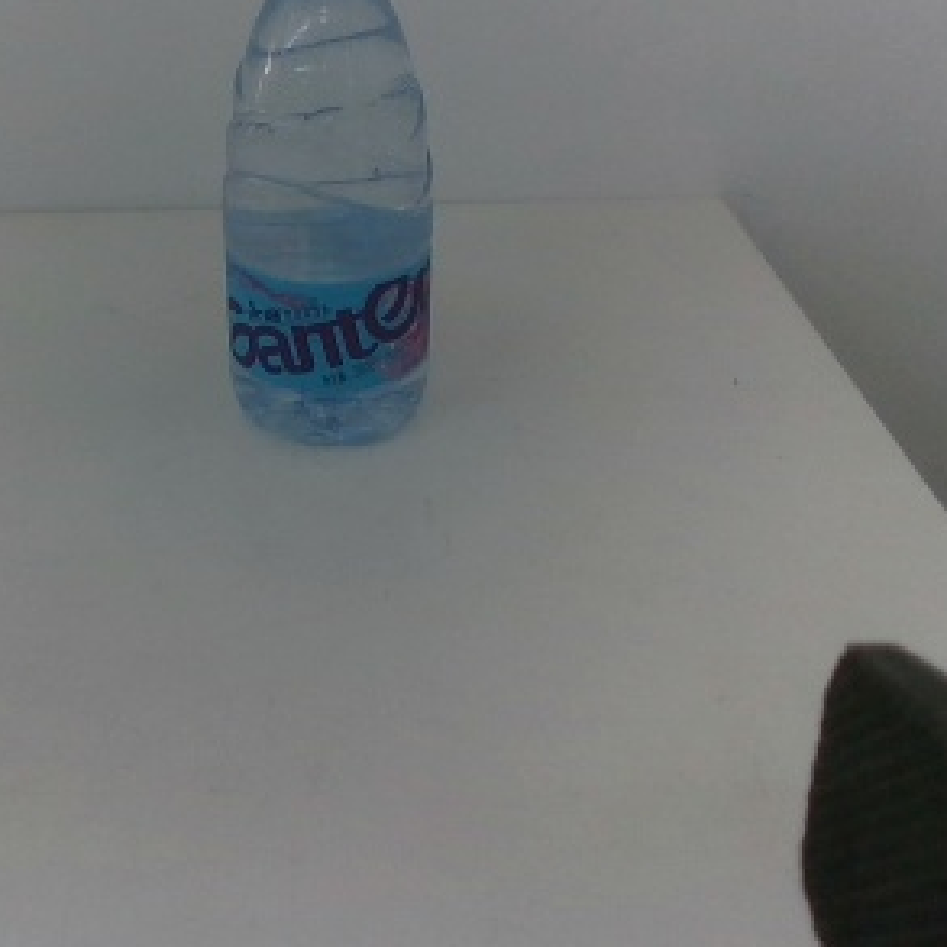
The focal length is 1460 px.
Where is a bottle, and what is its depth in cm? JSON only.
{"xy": [331, 169], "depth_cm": 41.8}
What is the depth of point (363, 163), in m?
0.42
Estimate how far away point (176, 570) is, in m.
0.41
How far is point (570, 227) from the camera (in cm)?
61.3
